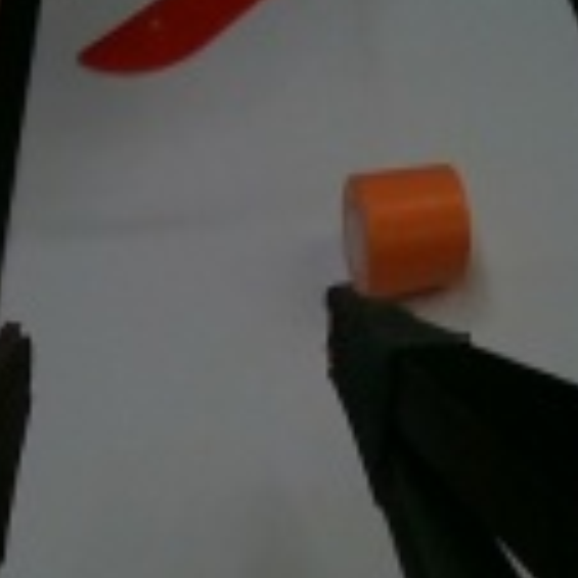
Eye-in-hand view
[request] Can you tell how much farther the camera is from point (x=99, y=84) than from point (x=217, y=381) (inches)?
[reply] 2.9 inches
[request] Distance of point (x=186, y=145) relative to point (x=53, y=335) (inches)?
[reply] 3.7 inches
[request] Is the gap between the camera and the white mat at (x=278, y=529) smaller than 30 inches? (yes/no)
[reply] yes
